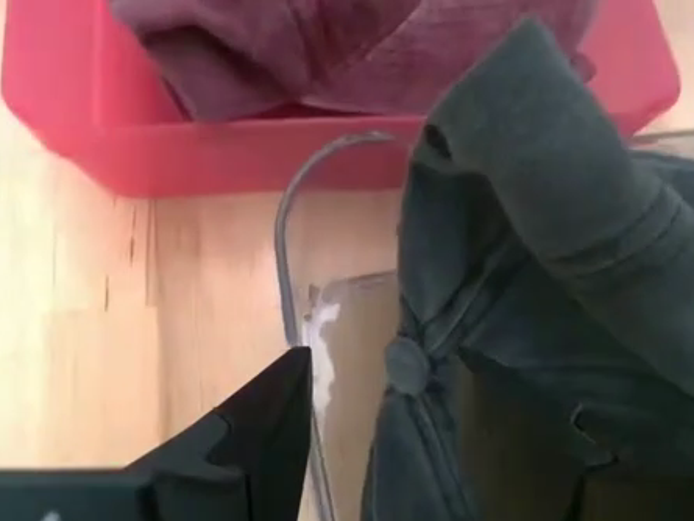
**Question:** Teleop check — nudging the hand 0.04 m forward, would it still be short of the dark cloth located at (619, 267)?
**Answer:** no

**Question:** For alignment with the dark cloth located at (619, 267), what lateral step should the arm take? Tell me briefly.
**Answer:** Probably 0.061 m right.

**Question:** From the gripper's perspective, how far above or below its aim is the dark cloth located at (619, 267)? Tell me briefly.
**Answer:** Target offset 0.016 m up.

